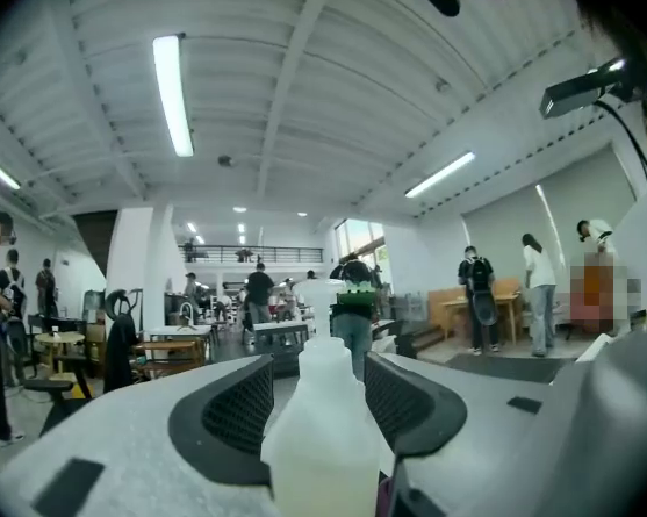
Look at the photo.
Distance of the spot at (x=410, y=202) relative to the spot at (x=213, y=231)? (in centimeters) 535.5 centimeters
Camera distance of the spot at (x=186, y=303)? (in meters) 1.912 meters
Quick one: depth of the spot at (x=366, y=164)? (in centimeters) 239.9 centimeters
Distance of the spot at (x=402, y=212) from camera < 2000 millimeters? No
